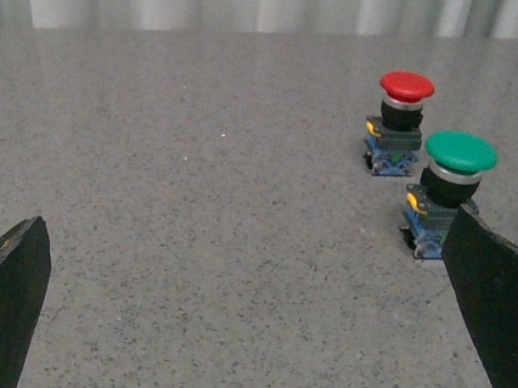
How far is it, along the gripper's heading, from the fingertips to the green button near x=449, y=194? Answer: Only counting the approach direction, the green button near x=449, y=194 is forward of the fingertip plane by 14.4 centimetres.
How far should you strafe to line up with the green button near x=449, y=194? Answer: In the left-right direction, the green button near x=449, y=194 is displaced from the claw by 13.8 centimetres right.
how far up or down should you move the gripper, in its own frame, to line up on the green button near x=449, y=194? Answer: The TCP, moving up or down in the gripper's frame to center on the green button near x=449, y=194, needs to go 10.4 centimetres down.
